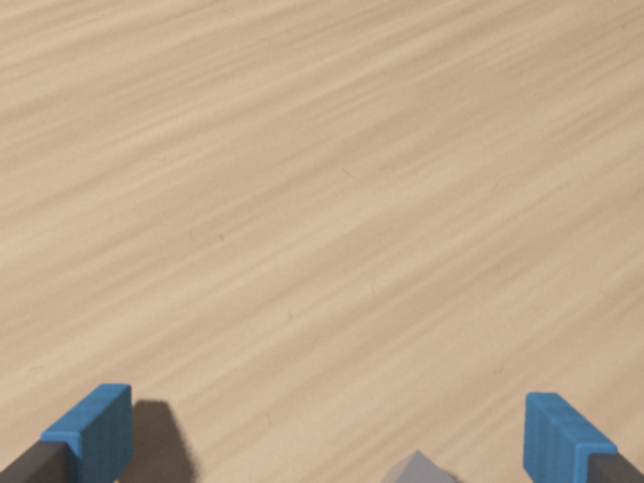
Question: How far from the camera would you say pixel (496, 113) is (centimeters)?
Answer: 19.3 cm.

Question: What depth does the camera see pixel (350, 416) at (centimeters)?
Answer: 14.1 cm.

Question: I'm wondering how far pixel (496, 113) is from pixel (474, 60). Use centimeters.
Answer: 2.3 cm.

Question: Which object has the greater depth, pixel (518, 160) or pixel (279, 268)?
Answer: Pixel (518, 160).

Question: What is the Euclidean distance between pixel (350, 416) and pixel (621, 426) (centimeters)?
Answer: 6.9 cm.

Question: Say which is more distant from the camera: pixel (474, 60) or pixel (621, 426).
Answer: Pixel (474, 60).

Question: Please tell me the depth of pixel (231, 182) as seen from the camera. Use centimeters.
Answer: 16.8 cm.

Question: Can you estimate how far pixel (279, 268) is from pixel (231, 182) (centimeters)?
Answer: 3.0 cm.

